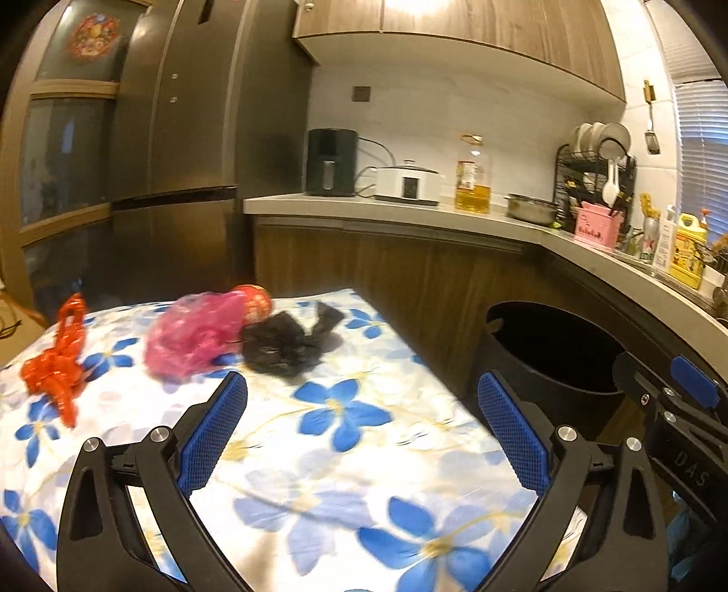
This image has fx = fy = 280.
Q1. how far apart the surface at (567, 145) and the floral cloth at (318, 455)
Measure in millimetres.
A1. about 1605 millimetres

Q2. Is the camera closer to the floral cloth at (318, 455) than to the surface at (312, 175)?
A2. yes

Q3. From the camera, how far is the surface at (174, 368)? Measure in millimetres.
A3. about 248 millimetres

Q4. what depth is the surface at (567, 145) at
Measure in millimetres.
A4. about 983 millimetres

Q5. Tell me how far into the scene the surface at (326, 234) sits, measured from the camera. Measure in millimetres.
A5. about 874 millimetres

